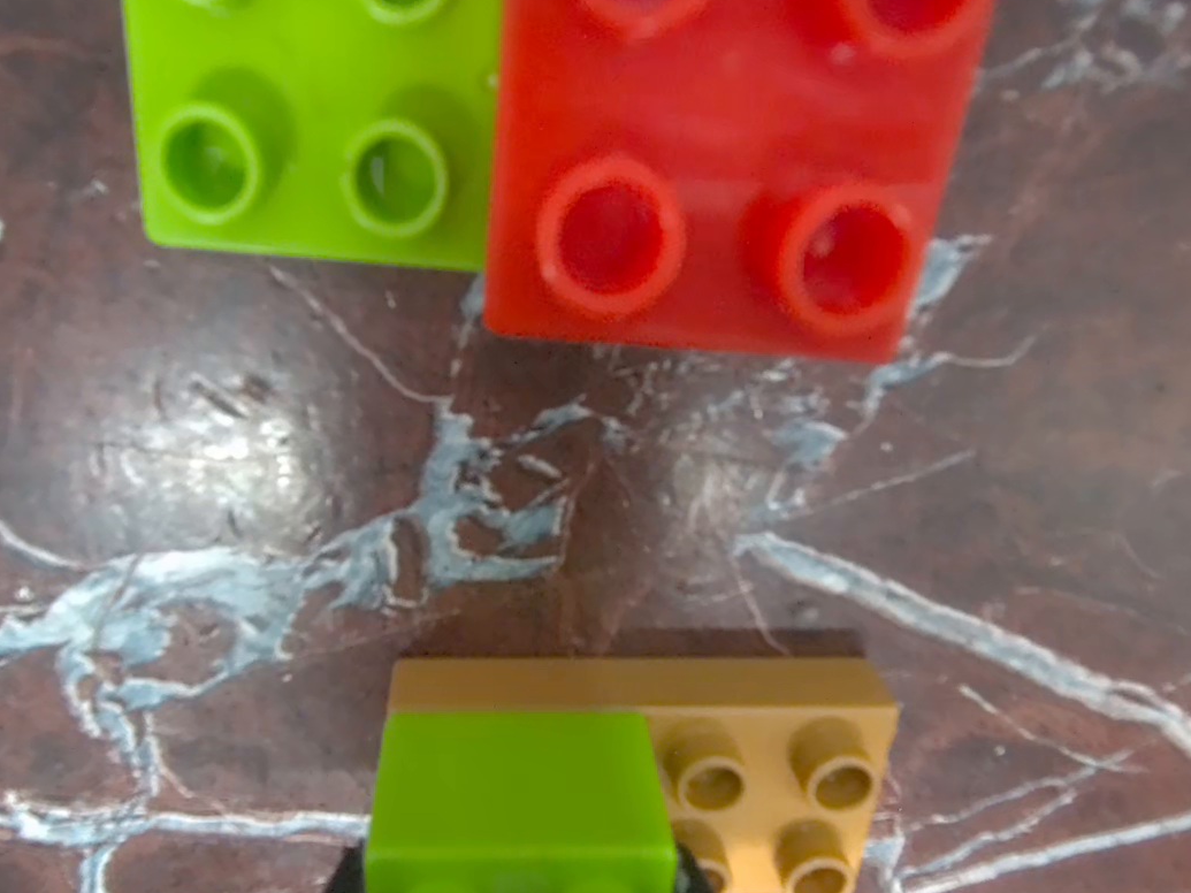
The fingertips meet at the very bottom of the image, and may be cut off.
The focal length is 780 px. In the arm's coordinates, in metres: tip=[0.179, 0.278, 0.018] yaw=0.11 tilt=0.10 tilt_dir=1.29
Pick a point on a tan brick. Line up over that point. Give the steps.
Tan brick: pixel (773, 777)
Going straight down, the gripper lands at: (515, 882)
Error right in the picture: about 0.033 m
Error up in the picture: about 0.007 m
Picture right, in the arm's axes = (cos(yaw), sin(yaw)) = (cos(0.11), sin(0.11)) = (0.994, 0.110)
Picture up, in the arm's axes = (-sin(yaw), cos(yaw)) = (-0.110, 0.994)
Move = error right * picture right + error up * picture up = 0.033 * (0.994, 0.110) + 0.007 * (-0.110, 0.994) = (0.032, 0.011) m
Goal = tip + move = (0.179, 0.278) + (0.032, 0.011) = (0.211, 0.289) m
Length of the move = sqrt(0.032^2 + 0.011^2) = 0.034 m
Lined up to begin with (within 0.02 m)? 0.034 >= 0.02, so no
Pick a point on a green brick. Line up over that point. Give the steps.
Green brick: pixel (520, 800)
Going straight down, the gripper lands at: (515, 882)
Error right in the picture: about 0.000 m
Error up in the picture: about 0.017 m
Picture right, in the arm's axes = (cos(yaw), sin(yaw)) = (cos(0.11), sin(0.11)) = (0.994, 0.110)
Picture up, in the arm's axes = (-sin(yaw), cos(yaw)) = (-0.110, 0.994)
Move = error right * picture right + error up * picture up = 0.000 * (0.994, 0.110) + 0.017 * (-0.110, 0.994) = (-0.002, 0.017) m
Goal = tip + move = (0.179, 0.278) + (-0.002, 0.017) = (0.177, 0.295) m
Length of the move = sqrt((-0.002)^2 + 0.017^2) = 0.017 m
Lined up to begin with (within 0.02 m)? 0.017 < 0.02, so yes
